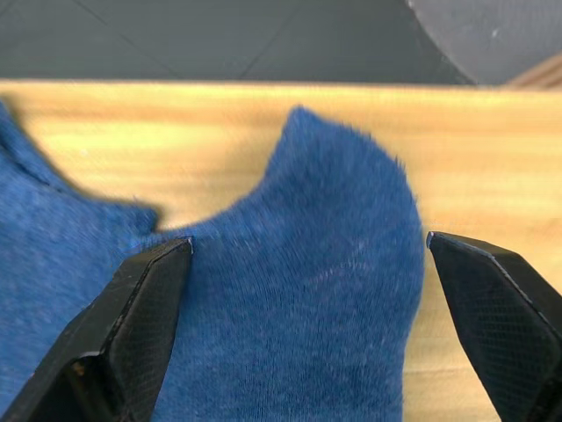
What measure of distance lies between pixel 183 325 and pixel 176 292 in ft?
0.07

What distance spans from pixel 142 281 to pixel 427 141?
10.1 cm

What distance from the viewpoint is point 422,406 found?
0.369ft

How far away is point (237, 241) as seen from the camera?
100mm

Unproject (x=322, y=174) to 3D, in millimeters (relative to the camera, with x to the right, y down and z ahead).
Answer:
(12, -11, 107)

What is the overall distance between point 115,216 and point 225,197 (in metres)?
0.03

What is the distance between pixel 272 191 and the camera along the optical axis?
0.10 meters

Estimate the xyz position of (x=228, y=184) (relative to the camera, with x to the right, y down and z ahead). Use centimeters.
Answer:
(-1.8, -0.8, 11.5)

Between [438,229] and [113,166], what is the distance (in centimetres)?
11.1

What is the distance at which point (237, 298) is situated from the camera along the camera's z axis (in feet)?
0.34

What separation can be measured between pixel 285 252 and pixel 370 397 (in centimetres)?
5.2

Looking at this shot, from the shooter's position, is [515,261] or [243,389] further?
[243,389]

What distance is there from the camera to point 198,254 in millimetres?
100

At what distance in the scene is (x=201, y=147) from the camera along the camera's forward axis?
11.6 centimetres

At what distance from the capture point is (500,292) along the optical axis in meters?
0.07

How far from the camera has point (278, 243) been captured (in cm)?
10.2

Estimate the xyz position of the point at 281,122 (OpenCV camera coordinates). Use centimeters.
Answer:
(0.0, -2.9, 11.6)

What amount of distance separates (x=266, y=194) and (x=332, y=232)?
0.02 m

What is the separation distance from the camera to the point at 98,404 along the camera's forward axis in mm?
60

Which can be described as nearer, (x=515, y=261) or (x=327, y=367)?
(x=515, y=261)

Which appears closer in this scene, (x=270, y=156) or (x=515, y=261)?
(x=515, y=261)
